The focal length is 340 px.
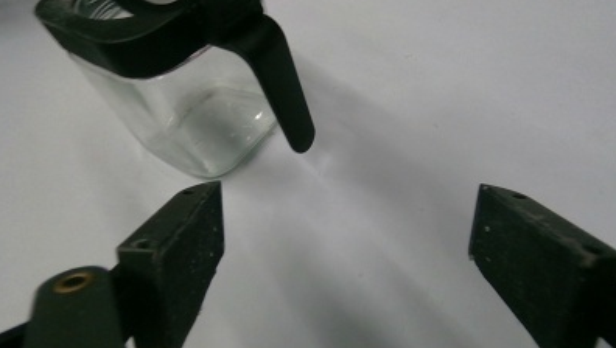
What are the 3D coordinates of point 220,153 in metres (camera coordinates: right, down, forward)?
(-0.048, -0.011, 0.185)

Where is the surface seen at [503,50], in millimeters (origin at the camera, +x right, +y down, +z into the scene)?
(118, -75, 202)

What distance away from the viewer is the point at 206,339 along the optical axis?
13.0 centimetres

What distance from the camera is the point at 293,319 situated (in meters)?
0.130

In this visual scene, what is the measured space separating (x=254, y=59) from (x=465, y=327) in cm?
12.0

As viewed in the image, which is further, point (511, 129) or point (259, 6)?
point (511, 129)

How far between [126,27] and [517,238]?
0.432 ft

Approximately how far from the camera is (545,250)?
6.7cm

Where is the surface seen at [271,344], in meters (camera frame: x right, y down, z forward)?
(-0.014, 0.064, 0.126)

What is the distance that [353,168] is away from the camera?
0.167 metres

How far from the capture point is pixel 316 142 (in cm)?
18.1

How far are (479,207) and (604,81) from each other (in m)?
0.150

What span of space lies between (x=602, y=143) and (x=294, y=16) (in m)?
0.212

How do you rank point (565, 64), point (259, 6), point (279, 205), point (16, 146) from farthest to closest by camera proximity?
point (16, 146)
point (565, 64)
point (279, 205)
point (259, 6)

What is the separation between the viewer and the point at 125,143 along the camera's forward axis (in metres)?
0.203

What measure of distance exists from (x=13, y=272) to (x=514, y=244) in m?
0.208

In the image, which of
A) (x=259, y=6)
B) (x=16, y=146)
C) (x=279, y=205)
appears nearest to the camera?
(x=259, y=6)

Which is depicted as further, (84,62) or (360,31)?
(360,31)

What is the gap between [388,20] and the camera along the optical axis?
9.44 inches

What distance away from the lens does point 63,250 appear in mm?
165

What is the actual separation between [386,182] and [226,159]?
8.4cm

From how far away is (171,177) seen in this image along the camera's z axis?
0.181 m

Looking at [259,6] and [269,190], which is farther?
[269,190]
